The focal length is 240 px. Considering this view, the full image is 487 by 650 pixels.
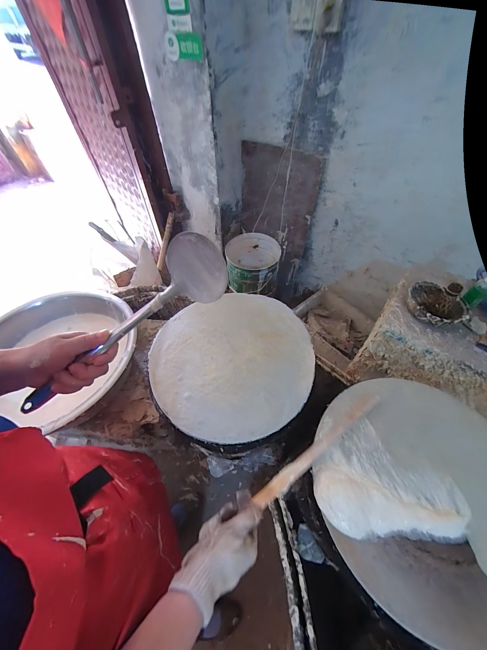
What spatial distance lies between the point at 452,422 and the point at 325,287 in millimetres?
1186

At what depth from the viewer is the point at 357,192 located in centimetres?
110.4

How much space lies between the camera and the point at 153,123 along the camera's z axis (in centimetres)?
116.5

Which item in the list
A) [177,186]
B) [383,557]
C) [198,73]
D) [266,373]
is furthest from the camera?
[177,186]

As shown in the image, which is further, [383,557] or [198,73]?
[198,73]

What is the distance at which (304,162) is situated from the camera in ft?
3.79

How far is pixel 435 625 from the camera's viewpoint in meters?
0.33

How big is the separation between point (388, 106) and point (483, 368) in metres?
0.91

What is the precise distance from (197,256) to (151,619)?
44.5 centimetres

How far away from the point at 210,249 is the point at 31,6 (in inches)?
73.30

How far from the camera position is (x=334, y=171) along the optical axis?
1090 mm

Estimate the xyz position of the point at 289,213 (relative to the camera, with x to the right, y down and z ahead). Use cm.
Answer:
(25.8, -62.0, 136.1)

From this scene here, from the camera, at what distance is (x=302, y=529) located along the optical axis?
2.043ft

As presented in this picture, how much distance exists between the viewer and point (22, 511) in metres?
0.19

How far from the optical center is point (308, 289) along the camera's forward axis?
1711 mm

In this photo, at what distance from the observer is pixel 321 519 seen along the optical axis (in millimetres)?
407

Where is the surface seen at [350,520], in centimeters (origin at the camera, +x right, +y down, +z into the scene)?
(17.2, 31.3, 39.1)

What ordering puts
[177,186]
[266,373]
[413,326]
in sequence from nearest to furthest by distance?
[266,373] → [413,326] → [177,186]

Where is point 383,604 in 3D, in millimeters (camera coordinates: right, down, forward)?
(198, 394, 344)

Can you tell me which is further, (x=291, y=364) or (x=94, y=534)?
(x=291, y=364)

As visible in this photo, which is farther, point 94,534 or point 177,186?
point 177,186

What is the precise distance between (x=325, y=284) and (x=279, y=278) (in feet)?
0.98

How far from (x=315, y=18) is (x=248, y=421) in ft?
4.46
